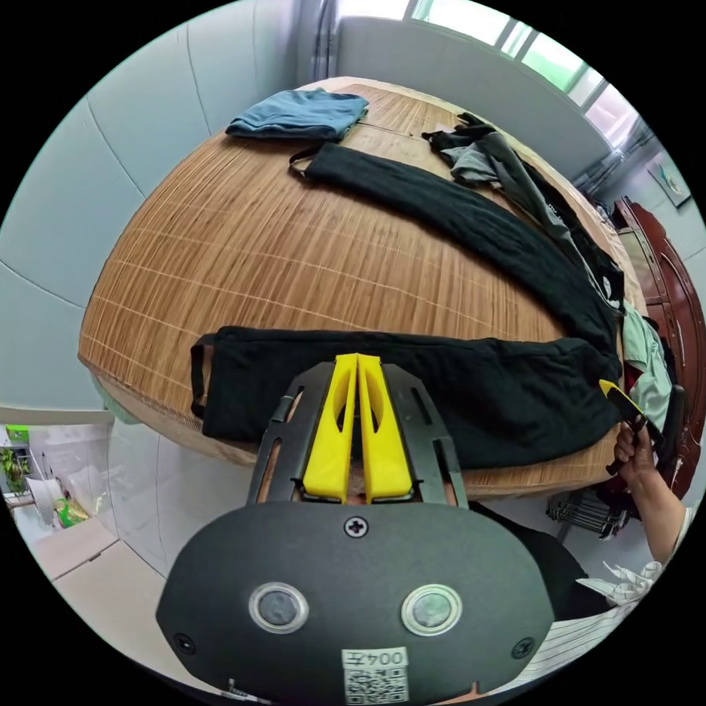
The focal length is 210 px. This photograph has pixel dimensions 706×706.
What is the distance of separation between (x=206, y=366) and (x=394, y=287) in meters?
0.291

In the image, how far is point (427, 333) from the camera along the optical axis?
30.0 centimetres

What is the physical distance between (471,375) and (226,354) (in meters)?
0.318

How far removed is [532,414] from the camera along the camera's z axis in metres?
0.268

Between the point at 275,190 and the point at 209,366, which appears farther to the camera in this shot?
the point at 275,190

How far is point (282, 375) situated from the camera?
24.4cm

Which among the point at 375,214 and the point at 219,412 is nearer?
the point at 219,412

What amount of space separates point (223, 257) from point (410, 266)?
0.301 m

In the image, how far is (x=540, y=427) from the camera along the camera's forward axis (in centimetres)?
26.6

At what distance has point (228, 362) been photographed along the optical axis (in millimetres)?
236

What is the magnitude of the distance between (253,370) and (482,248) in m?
0.438

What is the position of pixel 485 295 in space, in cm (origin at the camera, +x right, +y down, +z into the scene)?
(23.8, -10.5, 33.0)

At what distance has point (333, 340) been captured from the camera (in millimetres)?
257

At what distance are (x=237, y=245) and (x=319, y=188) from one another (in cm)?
19.0

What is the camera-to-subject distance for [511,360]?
277 millimetres

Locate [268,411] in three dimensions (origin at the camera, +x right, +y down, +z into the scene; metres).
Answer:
(-0.099, 0.067, 0.231)

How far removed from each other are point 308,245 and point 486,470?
44.7cm

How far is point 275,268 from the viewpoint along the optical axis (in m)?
0.290

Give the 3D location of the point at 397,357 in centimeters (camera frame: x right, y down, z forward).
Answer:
(5.4, 0.5, 25.3)

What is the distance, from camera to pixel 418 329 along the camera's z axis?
0.981 ft
